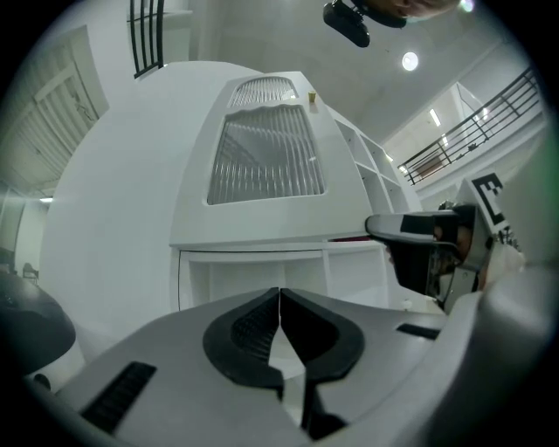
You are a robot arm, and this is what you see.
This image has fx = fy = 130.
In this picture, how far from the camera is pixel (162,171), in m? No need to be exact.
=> 0.44 metres
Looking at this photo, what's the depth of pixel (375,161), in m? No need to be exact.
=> 0.76 metres
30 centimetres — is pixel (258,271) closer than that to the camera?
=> No
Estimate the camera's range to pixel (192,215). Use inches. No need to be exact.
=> 7 inches
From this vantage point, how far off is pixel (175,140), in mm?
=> 499 millimetres
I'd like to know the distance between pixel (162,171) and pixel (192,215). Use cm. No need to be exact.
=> 49 centimetres
